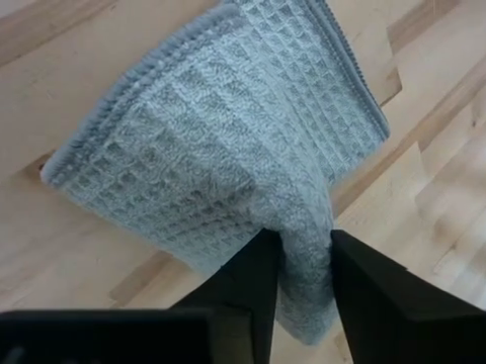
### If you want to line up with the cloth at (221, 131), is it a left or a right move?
Left.

